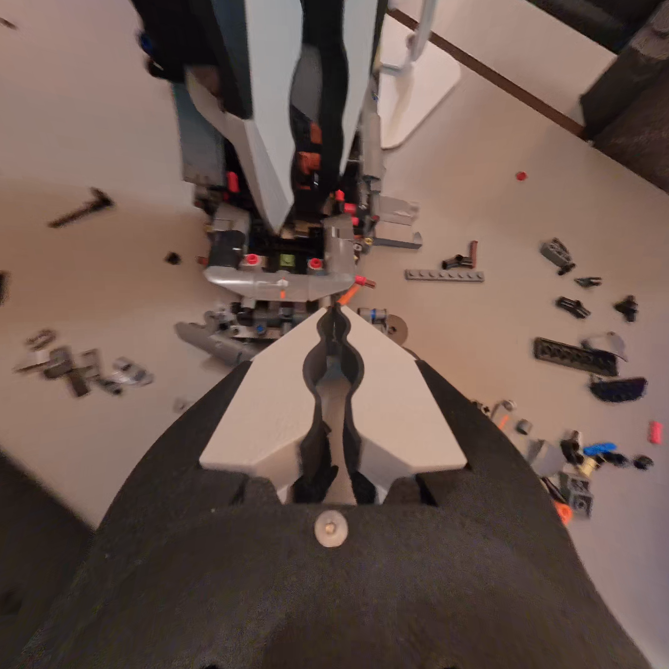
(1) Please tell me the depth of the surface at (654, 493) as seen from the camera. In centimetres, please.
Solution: 19.1
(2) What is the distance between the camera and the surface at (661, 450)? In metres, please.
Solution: 0.201
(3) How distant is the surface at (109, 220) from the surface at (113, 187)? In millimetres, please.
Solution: 28
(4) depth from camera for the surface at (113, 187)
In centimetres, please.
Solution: 20.5
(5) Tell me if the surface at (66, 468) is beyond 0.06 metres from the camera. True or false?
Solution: True.
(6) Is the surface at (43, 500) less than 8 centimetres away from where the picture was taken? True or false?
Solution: False.
